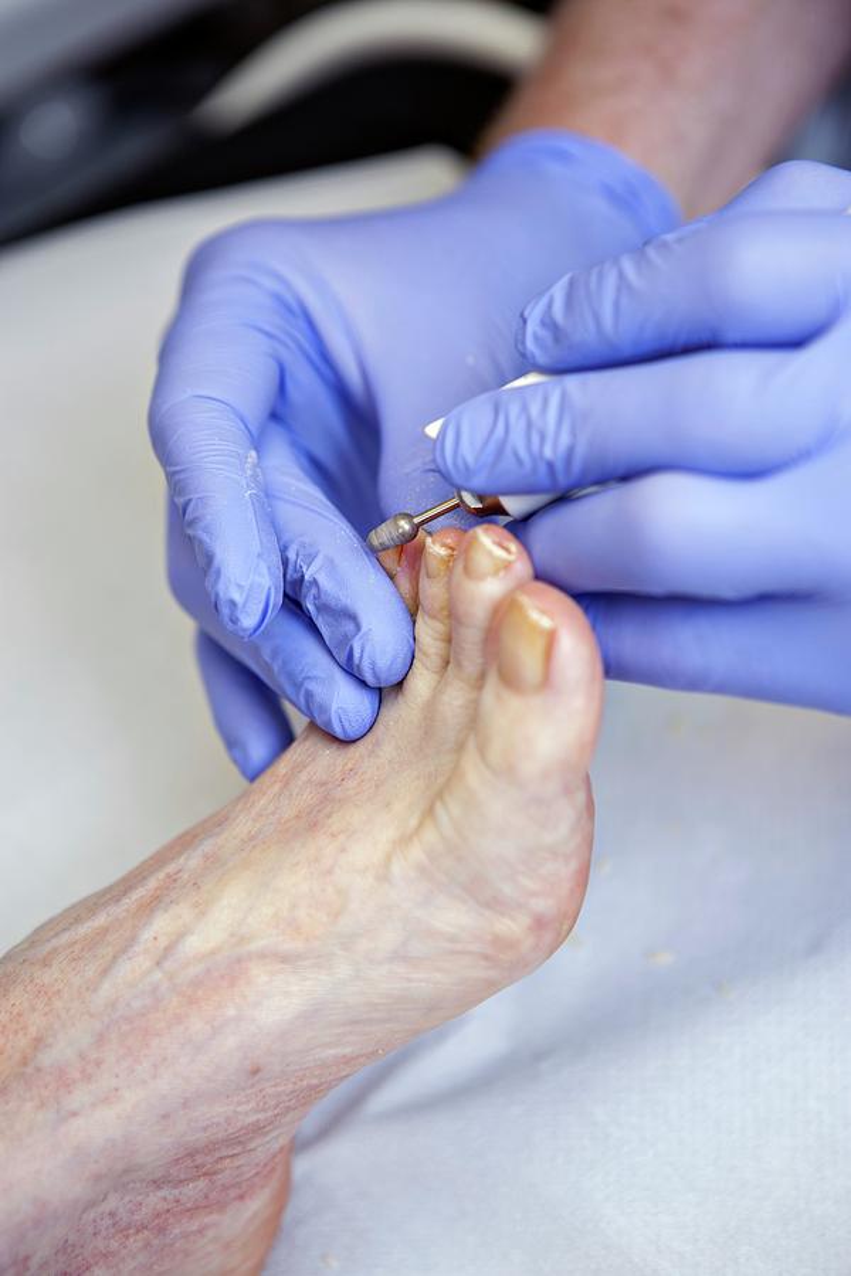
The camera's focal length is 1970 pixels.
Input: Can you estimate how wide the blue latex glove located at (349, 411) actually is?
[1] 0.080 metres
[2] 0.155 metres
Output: 1
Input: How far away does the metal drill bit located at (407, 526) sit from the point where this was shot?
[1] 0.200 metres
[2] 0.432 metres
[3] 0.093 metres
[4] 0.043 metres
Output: 2
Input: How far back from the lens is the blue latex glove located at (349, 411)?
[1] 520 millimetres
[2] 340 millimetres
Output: 1
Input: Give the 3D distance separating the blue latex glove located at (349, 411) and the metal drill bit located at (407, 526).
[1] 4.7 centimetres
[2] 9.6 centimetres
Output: 2
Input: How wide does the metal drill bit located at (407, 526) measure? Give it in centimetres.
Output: 0.6 centimetres.
